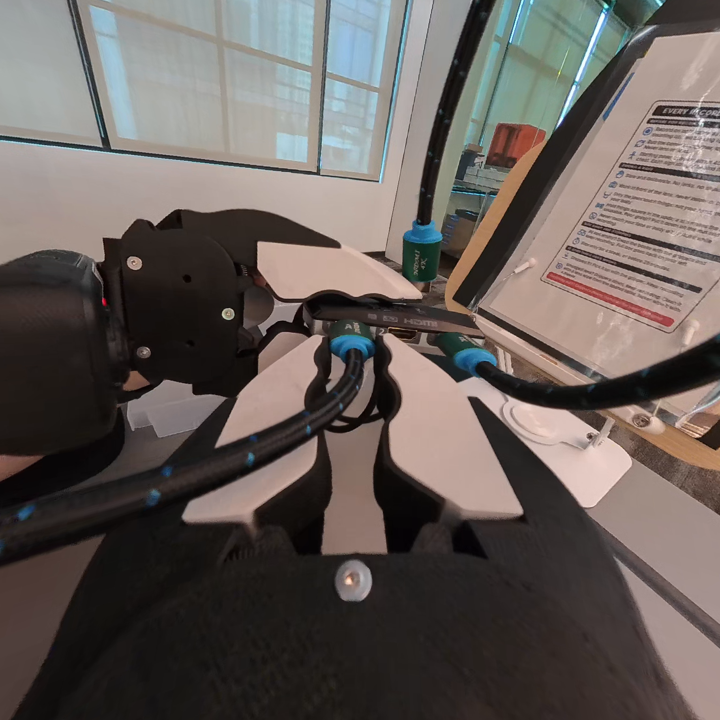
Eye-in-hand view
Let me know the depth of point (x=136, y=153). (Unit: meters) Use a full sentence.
The range from the camera to point (x=136, y=153) is 2.12 metres.

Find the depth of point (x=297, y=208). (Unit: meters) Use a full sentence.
The image puts point (x=297, y=208) at a depth of 2.89 metres.

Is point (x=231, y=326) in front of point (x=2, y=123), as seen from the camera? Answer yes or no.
yes

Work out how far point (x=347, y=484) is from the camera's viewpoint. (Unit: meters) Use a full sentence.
Point (x=347, y=484) lies at roughly 0.34 metres from the camera.

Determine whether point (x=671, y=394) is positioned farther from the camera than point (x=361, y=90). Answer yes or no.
no

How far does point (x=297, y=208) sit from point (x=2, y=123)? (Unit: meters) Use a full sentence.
distance from point (x=2, y=123) to point (x=297, y=208) is roughly 1.82 metres

